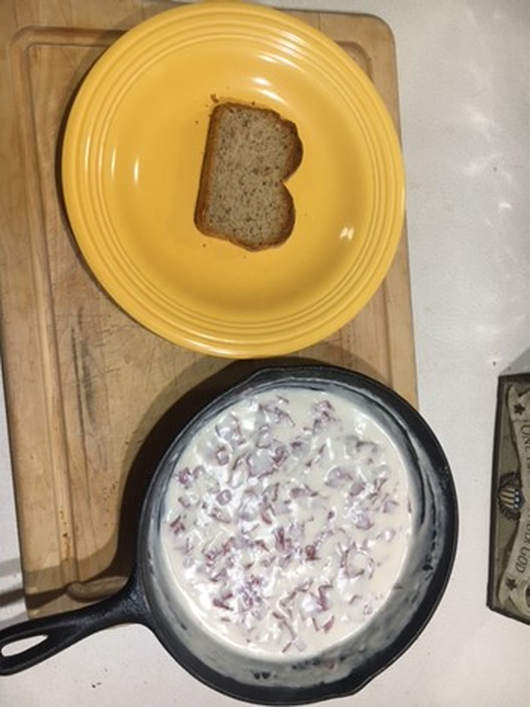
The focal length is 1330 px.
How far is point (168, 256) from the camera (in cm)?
102.5
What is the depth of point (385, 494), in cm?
105.5
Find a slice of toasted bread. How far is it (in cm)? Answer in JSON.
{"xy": [248, 175], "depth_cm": 104.6}
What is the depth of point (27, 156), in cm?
99.6
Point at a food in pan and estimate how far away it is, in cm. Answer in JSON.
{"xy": [287, 520], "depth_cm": 103.5}
